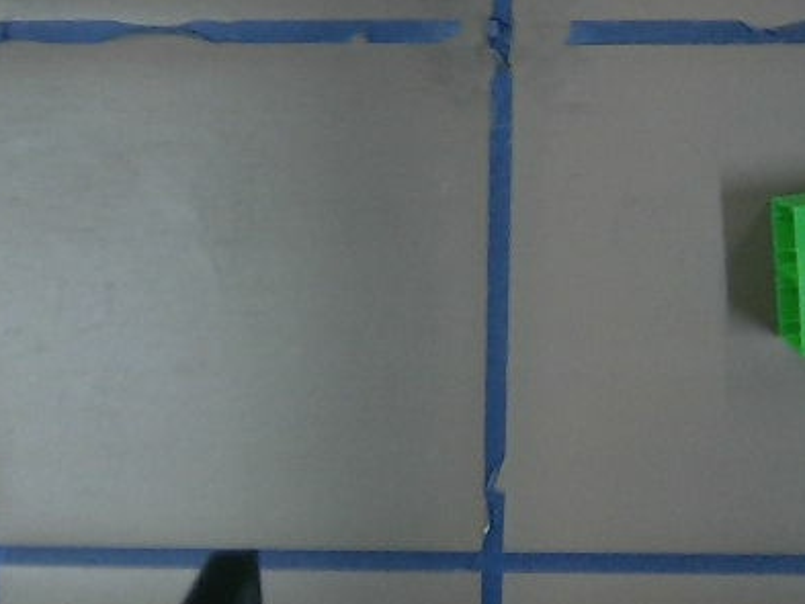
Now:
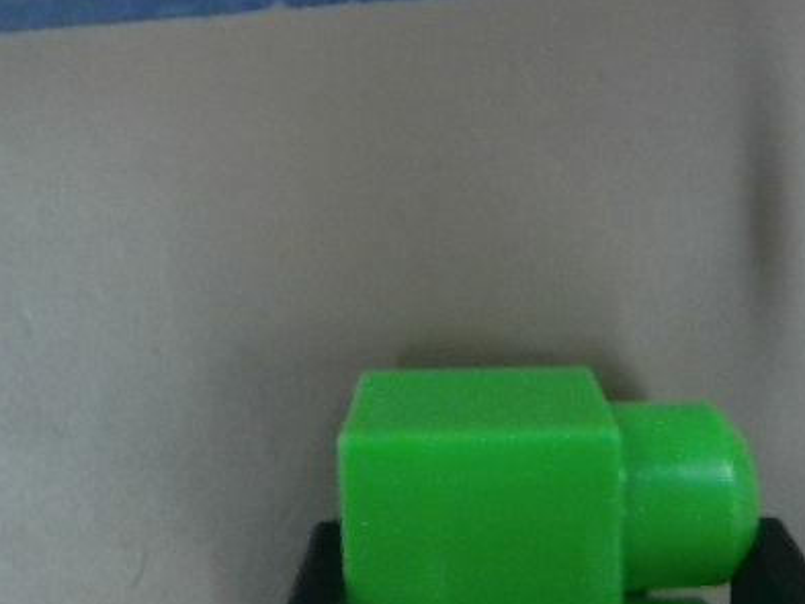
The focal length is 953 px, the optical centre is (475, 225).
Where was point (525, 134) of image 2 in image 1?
out of view
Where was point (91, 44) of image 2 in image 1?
[705, 50]
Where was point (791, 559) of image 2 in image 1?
on the gripper
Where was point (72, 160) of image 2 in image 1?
[690, 94]
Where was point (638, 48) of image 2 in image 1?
out of view
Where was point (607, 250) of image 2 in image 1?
out of view
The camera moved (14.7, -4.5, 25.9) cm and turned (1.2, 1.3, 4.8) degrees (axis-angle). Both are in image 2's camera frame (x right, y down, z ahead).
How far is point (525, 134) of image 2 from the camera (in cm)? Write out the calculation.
Same point in image 1: out of view, so can't triangulate
Depth by eye ≈ 15.8 cm
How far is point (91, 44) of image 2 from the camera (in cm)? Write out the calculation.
Same point in image 1: (705, 50)
Lens distortion: small
With the camera's turn undone = (705, 50) rotated by (-1.2, -1.3, -4.8) degrees = (667, 54)
Parallax in x = 667 - 91 = 576 px
Pixels from centre = 667 - 475 = 192 px
Depth = (focal length × move right - pixels from centre × move ahead) / parallax = (953 × 14.7 - 192 × 25.9) / 576 = (14009.1 - 4972.8) / 576 = 9036.3 / 576 = 15.7 cm
